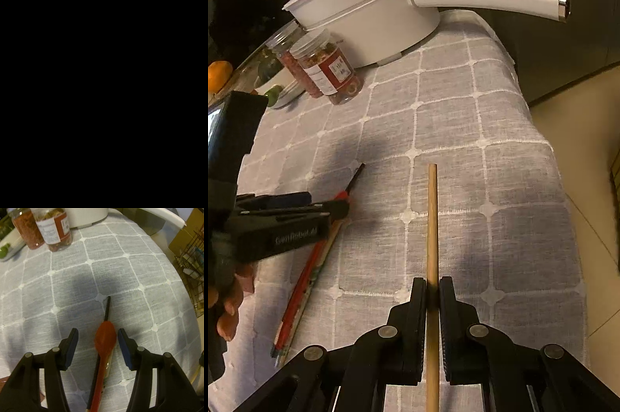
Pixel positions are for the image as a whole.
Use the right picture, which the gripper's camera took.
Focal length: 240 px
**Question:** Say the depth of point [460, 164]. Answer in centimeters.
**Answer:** About 21.9 cm

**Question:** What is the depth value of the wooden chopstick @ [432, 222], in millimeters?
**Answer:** About 138 mm

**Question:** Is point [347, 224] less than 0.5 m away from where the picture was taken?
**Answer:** Yep

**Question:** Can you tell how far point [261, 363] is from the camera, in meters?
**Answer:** About 0.208 m

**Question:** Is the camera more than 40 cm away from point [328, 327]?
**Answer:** Nope

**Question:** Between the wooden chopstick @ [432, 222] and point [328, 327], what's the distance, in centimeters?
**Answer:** About 15.4 cm

